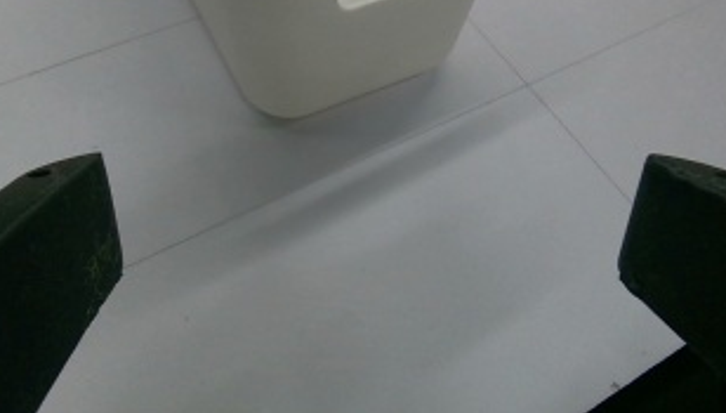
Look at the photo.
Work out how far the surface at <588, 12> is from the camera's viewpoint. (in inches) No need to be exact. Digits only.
9

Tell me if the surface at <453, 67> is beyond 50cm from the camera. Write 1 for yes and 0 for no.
0

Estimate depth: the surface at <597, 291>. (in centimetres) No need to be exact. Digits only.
17

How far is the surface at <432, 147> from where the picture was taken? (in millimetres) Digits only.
191

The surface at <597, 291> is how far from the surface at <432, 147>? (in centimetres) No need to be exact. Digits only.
7

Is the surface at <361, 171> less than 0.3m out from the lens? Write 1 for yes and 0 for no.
1

